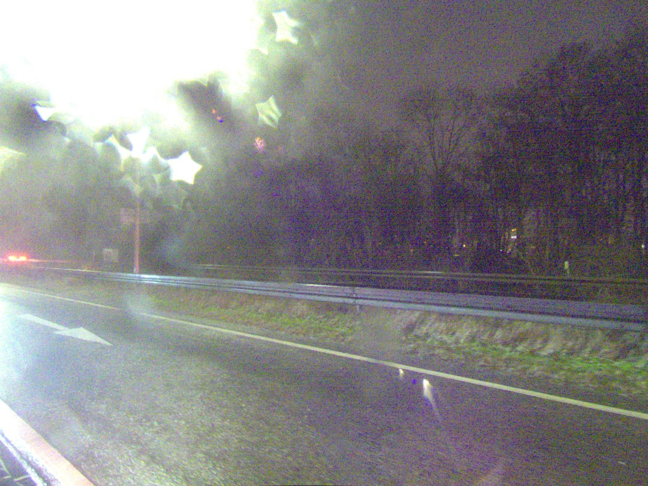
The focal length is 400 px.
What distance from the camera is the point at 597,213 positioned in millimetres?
25568

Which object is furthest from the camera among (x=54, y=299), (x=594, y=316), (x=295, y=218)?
(x=295, y=218)

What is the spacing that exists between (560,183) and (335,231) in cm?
1357

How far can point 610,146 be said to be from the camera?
22.5 metres

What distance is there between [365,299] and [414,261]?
1441cm

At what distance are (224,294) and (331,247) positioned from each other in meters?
19.0

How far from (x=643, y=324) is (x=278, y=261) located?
2757 centimetres

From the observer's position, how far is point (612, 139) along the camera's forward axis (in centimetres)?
2449

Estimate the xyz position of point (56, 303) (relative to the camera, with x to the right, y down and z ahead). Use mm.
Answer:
(-7529, 1663, 11124)

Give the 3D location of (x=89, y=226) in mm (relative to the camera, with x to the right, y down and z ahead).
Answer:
(-26193, -1820, 44224)

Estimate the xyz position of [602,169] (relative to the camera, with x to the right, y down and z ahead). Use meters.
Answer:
(19.11, -4.88, 28.43)

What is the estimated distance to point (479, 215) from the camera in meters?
37.4

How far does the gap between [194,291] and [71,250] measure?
182ft

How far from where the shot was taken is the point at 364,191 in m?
23.4

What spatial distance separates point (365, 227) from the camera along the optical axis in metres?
24.7

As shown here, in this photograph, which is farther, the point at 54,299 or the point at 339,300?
the point at 54,299

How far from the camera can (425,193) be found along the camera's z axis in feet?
161

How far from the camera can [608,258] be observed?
16.2m

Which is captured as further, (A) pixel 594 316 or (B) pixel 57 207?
(B) pixel 57 207

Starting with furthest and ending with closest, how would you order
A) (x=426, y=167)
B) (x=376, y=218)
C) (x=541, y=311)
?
(x=426, y=167) > (x=376, y=218) > (x=541, y=311)

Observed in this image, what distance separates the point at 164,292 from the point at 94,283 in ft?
16.6

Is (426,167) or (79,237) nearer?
(426,167)

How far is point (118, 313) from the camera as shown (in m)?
9.18
